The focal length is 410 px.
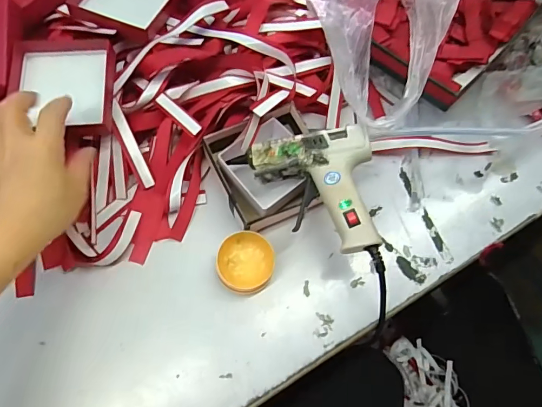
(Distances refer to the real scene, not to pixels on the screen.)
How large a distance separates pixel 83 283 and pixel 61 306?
26 millimetres

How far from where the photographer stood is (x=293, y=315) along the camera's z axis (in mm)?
375

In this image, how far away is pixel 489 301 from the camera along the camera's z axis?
2.320 feet

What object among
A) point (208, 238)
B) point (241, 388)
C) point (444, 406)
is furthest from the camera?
point (444, 406)

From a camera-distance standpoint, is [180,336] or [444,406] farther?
[444,406]

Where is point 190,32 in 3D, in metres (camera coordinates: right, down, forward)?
(-0.085, -0.180, 0.439)

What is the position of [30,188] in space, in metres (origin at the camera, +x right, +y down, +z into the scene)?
(-0.177, -0.011, 0.300)

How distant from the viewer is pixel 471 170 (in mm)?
445

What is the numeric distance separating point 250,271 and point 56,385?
19.0cm

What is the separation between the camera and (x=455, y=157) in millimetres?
451

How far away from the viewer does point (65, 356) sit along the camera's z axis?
352 millimetres

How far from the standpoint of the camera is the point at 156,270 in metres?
0.386

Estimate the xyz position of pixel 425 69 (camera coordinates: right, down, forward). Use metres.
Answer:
(0.128, -0.110, 0.345)

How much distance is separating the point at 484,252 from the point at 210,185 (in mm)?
282

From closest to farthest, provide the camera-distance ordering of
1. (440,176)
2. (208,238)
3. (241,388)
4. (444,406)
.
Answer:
(241,388)
(208,238)
(440,176)
(444,406)

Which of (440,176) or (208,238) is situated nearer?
(208,238)

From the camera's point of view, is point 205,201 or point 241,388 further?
point 205,201

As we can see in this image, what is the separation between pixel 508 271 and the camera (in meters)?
1.040

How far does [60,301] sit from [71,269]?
30 mm

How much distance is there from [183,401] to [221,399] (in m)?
0.032

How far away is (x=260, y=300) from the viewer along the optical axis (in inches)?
14.84

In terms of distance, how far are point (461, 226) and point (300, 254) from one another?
16.7cm

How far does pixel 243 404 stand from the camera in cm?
34.2
